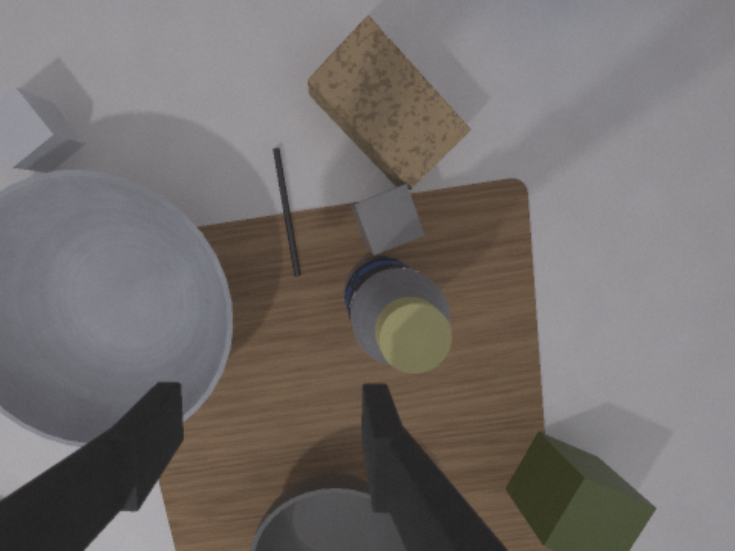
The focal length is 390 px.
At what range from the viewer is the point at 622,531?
0.826 feet

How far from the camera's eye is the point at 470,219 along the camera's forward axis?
261 millimetres

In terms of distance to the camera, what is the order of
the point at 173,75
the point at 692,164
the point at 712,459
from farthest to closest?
the point at 712,459 → the point at 692,164 → the point at 173,75

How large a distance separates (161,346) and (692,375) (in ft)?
1.187

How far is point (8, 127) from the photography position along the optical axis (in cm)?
19.2

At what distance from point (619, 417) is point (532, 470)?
0.075m

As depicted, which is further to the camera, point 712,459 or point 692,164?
point 712,459

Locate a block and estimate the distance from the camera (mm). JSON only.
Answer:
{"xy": [388, 219], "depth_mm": 223}

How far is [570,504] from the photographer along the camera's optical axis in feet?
0.803

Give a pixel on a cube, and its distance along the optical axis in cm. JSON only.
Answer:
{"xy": [576, 499], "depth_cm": 24.5}

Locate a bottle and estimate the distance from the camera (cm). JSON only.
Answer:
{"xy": [397, 314], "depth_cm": 16.3}

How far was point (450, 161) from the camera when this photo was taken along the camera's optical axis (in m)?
0.255

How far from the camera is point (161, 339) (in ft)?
0.800

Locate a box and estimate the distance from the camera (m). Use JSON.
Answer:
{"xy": [386, 106], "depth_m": 0.216}

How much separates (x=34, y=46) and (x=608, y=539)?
0.449 metres

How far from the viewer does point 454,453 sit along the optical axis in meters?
0.286

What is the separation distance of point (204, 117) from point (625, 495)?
0.336m

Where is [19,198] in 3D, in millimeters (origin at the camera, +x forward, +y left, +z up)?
(187, 182, 41)

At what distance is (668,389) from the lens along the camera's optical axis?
0.299 meters

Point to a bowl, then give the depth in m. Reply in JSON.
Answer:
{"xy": [84, 303], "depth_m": 0.234}

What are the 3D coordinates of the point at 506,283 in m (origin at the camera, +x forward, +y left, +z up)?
(0.271, -0.089, -0.005)

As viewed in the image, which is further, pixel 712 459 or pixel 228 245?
pixel 712 459
